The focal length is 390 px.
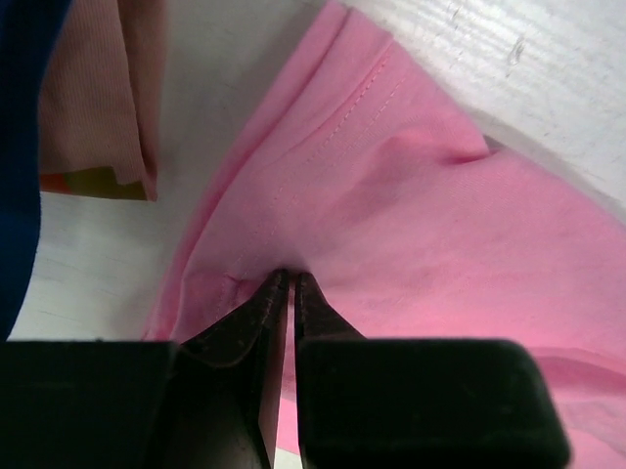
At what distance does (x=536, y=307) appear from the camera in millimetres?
162

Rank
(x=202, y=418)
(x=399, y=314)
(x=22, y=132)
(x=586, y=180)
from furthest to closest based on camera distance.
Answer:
(x=399, y=314), (x=586, y=180), (x=22, y=132), (x=202, y=418)

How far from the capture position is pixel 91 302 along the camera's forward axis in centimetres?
16.4

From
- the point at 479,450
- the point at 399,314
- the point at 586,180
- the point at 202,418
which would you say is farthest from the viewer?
the point at 399,314

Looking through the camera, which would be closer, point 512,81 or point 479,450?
point 479,450

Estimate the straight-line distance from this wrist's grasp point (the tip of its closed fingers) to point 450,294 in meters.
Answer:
0.07

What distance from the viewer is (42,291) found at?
0.16m

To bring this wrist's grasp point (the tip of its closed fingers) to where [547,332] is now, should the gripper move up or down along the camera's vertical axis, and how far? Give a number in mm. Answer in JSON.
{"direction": "down", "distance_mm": 26}

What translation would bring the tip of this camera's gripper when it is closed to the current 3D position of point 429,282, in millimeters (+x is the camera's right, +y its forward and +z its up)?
(55, 5, -1)

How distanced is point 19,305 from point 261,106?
9.1 cm

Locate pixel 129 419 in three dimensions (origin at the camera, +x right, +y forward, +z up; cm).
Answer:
(-1.5, 3.1, -1.5)

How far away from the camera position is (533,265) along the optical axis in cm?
14.9

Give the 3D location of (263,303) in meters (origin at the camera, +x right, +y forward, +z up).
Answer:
(-0.012, 0.108, -0.018)

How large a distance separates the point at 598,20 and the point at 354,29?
0.07 metres

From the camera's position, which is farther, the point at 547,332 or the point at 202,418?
the point at 547,332

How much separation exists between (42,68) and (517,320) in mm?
186

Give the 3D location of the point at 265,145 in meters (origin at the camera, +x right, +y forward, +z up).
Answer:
(-0.013, 0.124, 0.030)

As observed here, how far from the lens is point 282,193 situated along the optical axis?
0.436ft

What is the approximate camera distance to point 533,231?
14.0 centimetres

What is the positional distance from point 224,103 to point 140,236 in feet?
0.20

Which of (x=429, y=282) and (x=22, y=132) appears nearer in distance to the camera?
(x=22, y=132)

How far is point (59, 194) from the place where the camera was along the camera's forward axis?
0.445ft

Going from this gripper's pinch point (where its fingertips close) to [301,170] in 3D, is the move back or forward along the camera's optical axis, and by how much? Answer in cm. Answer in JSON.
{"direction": "back", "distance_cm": 2.1}

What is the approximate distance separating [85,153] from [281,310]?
0.07 metres

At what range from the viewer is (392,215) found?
136 mm

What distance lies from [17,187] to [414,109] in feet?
0.35

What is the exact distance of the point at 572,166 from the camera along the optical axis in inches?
5.05
